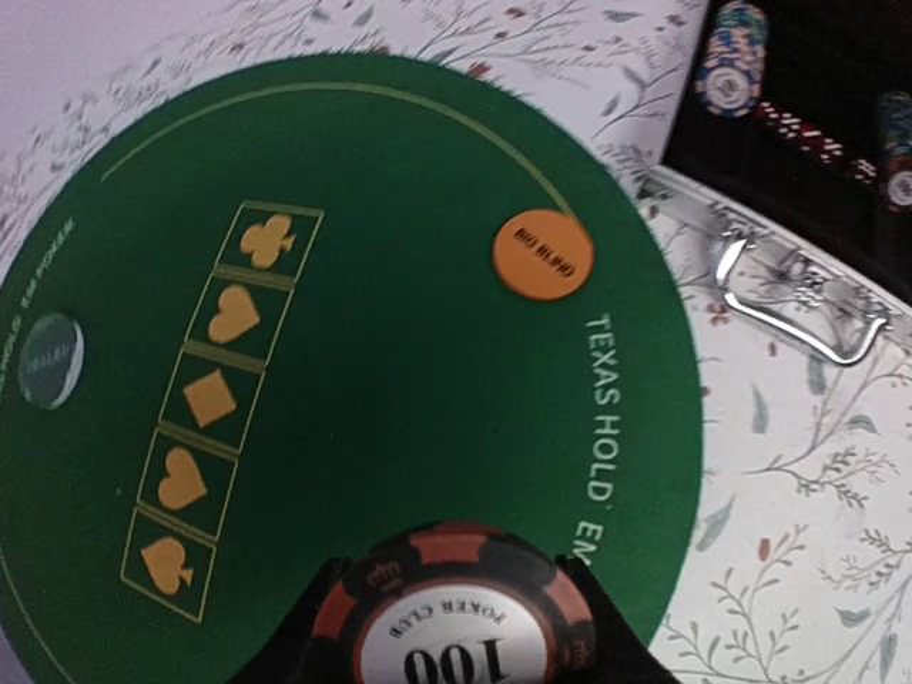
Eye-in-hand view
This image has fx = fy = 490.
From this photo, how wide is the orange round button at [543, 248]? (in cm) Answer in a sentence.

From the image, the width of the orange round button at [543, 248] is estimated at 4.9 cm.

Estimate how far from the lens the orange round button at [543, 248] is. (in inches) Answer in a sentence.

The orange round button at [543, 248] lies at roughly 9.1 in from the camera.

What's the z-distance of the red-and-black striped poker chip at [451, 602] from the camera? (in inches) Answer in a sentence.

The red-and-black striped poker chip at [451, 602] is at a depth of 2.3 in.

